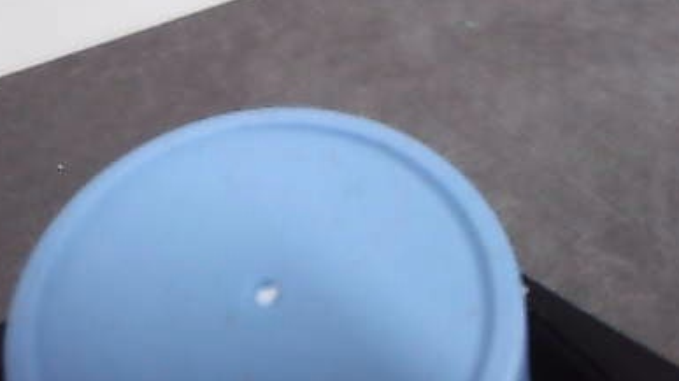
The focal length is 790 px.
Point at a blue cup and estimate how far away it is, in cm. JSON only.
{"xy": [269, 348], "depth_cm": 8.5}
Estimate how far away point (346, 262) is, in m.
0.091
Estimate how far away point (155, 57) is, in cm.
64.7
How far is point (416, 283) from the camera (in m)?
0.088
